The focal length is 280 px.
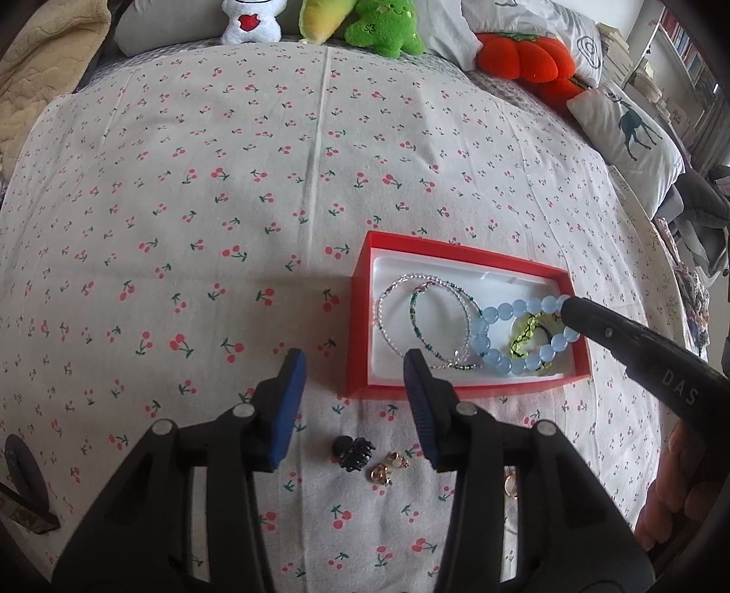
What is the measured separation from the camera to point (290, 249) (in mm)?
203

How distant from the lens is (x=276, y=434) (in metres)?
0.073

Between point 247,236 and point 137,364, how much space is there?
0.124 m

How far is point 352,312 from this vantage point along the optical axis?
18.5 cm

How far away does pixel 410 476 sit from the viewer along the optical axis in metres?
0.154

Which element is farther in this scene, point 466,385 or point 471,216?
point 471,216

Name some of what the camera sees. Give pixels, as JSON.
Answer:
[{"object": "blue bead bracelet", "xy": [503, 366]}, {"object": "red box", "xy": [360, 314]}]

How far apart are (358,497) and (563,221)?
41.0cm

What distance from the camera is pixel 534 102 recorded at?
0.494 m

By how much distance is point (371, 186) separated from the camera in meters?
0.242

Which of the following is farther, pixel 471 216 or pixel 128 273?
pixel 471 216

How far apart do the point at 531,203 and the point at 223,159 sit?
369mm

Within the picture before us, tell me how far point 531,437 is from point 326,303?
0.155 m

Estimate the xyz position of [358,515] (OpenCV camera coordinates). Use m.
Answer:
(0.004, 0.144, 0.135)

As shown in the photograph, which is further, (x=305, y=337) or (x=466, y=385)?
(x=305, y=337)

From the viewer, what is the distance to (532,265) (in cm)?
18.4

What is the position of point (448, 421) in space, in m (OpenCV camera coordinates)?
(0.028, 0.040, 0.073)

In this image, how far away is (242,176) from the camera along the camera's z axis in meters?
0.220
